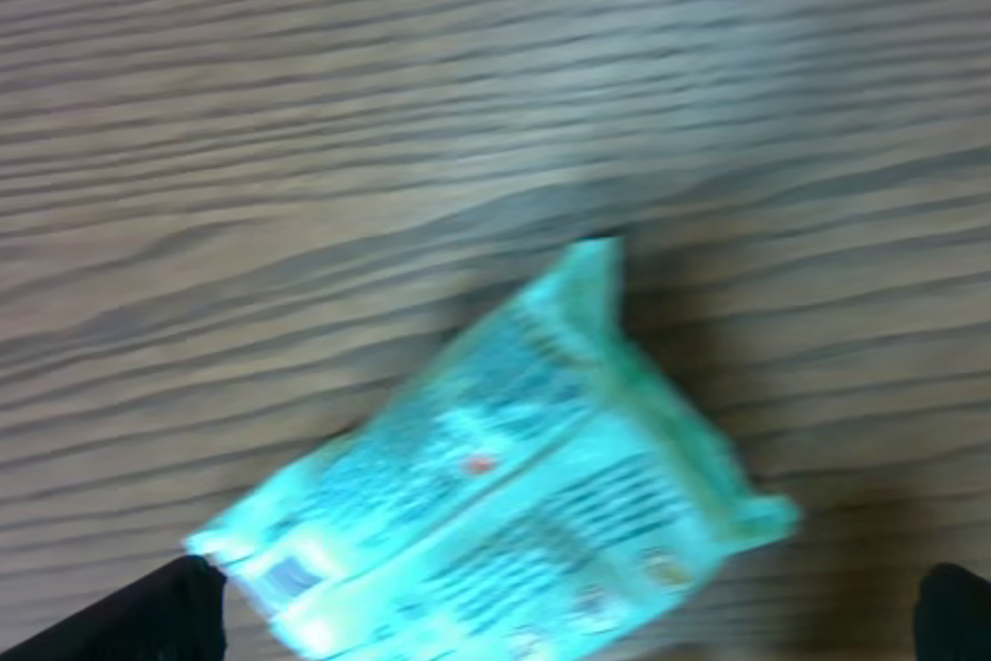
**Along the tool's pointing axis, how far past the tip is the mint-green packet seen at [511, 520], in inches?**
Around 1.8 inches.

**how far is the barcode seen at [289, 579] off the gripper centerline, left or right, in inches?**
2.7 inches to the left.

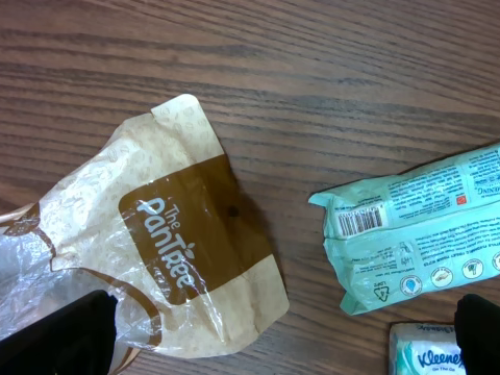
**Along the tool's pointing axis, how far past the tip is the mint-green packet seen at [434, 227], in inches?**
Around 3.7 inches.

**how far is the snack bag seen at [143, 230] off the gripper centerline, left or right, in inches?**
3.2 inches to the left.

